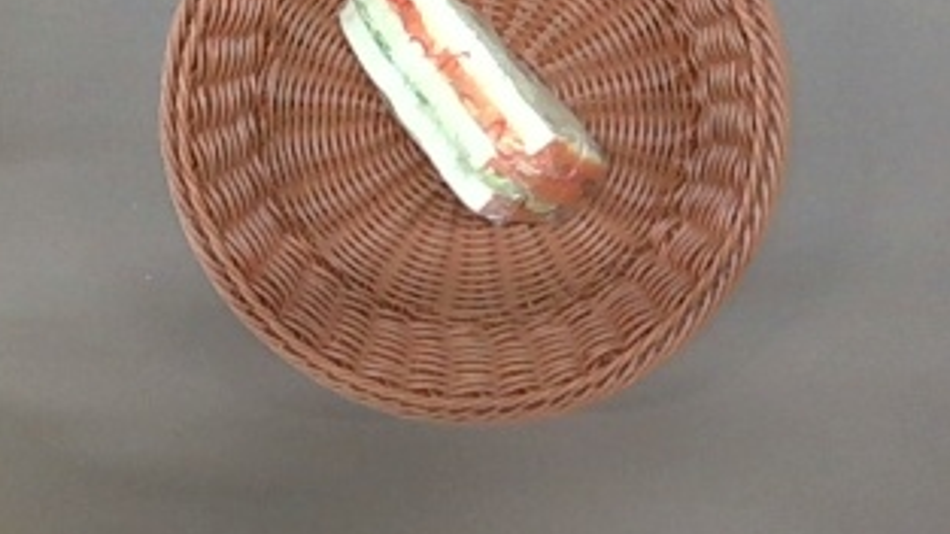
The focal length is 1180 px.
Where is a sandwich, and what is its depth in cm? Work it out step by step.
Location: (471, 86)
Edge pixels: (411, 136), (505, 50)
Size in the image = √((505 − 411)² + (136 − 50)²) = 127 px
Physical size ≈ 5.4 cm
Depth = focal length × physical size ÷ size in the image = 1180 × 5.4 ÷ 127 = 50.2 cm
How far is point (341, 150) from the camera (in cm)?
59.8
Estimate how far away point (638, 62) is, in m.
0.584
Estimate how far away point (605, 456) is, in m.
0.640
